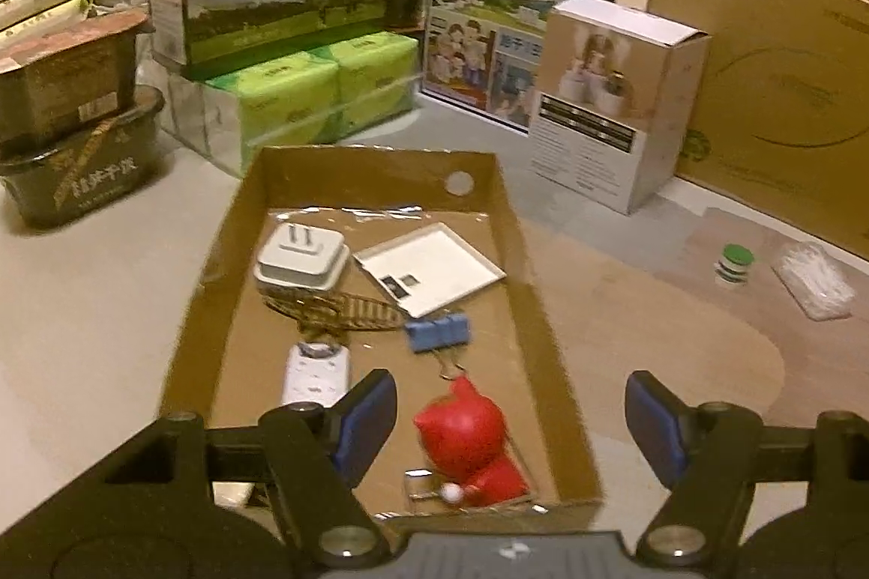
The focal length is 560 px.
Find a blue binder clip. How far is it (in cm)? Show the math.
Location: (438, 332)
Opposite edges: (407, 338), (469, 328)
Size in the image = √((469 − 407)² + (338 − 328)²) = 63 px
Actual size ≈ 4.3 cm
Depth = focal length × actual size ÷ size in the image = 560 × 4.3 ÷ 63 = 38.2 cm
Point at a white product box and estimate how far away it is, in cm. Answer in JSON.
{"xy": [615, 100], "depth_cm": 50.7}
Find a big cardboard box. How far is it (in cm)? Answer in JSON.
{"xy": [843, 70], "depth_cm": 48.3}
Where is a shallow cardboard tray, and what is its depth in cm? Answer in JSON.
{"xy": [525, 290], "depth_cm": 37.8}
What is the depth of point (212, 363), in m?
0.308
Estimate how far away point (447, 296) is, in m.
0.415
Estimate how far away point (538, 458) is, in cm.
31.2
